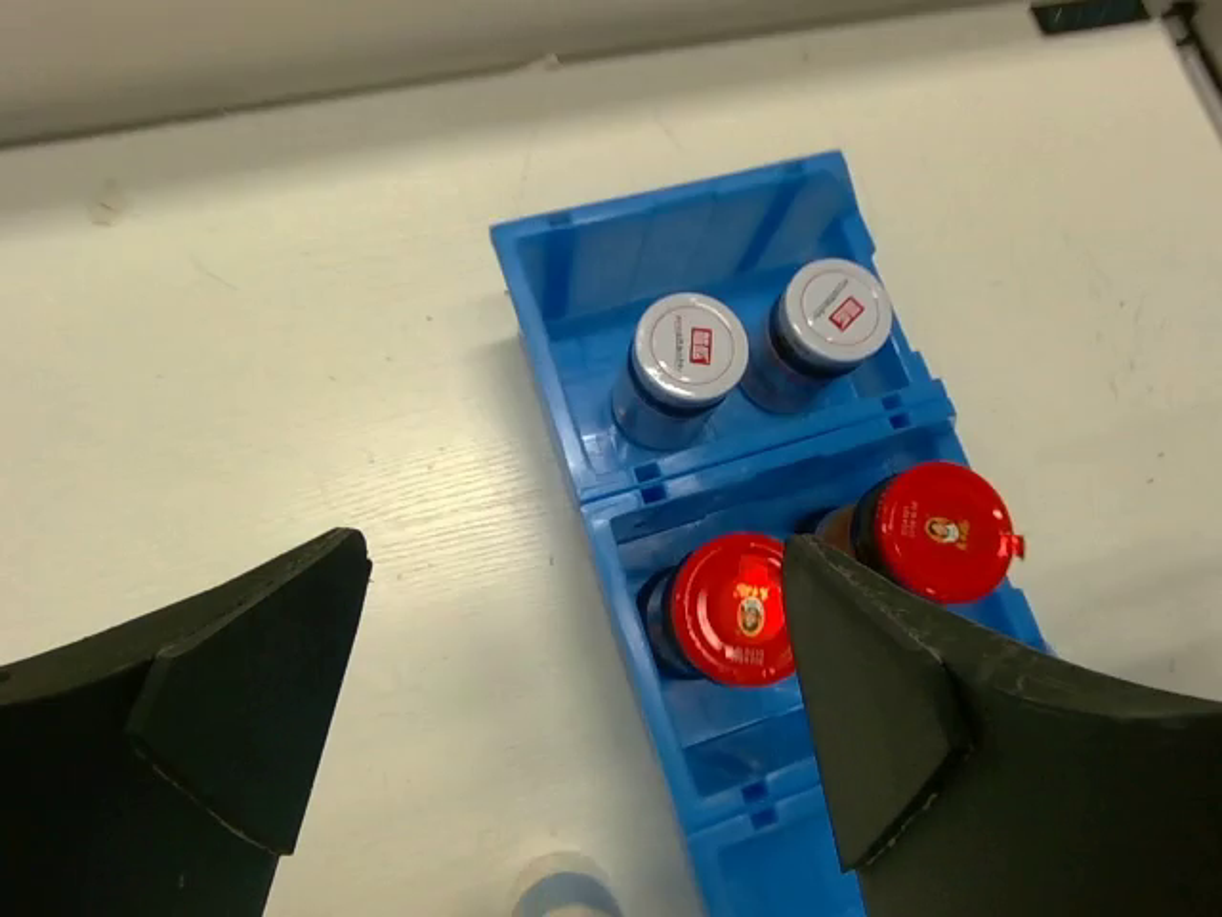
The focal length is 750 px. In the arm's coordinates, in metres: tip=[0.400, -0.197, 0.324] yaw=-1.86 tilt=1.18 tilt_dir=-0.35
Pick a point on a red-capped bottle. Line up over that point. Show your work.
Red-capped bottle: at (715, 610)
Spot straight below the gripper: (516, 644)
Offset right in the picture ≈ 0.079 m
Offset up in the picture ≈ 0.007 m
Picture right, in the arm's axes = (cos(yaw), sin(yaw)) = (cos(-1.86), sin(-1.86)) = (-0.285, -0.958)
Picture up, in the arm's axes = (-sin(yaw), cos(yaw)) = (0.958, -0.285)
Move = offset right × picture right + offset up × picture up = 0.079 × (-0.285, -0.958) + 0.007 × (0.958, -0.285) = (-0.016, -0.078) m
Target = tip + move = (0.400, -0.197) + (-0.016, -0.078) = (0.384, -0.275) m
Length of the move = √((-0.016)² + (-0.078)²) = 0.080 m
Lined up to begin with (within 0.02 m)? 0.080 ≥ 0.02, so no
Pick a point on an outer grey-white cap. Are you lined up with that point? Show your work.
Outer grey-white cap: at (690, 344)
Spot straight below the gripper: (516, 644)
Offset right in the picture ≈ 0.082 m
Offset up in the picture ≈ 0.148 m
Picture right, in the arm's axes = (cos(yaw), sin(yaw)) = (cos(-1.86), sin(-1.86)) = (-0.285, -0.958)
Picture up, in the arm's axes = (-sin(yaw), cos(yaw)) = (0.958, -0.285)
Move = offset right × picture right + offset up × picture up = 0.082 × (-0.285, -0.958) + 0.148 × (0.958, -0.285) = (0.118, -0.121) m
Target = tip + move = (0.400, -0.197) + (0.118, -0.121) = (0.518, -0.318) m
Length of the move = √(0.118² + (-0.121)²) = 0.169 m
Lined up (within 0.02 m)? 0.169 ≥ 0.02, so no
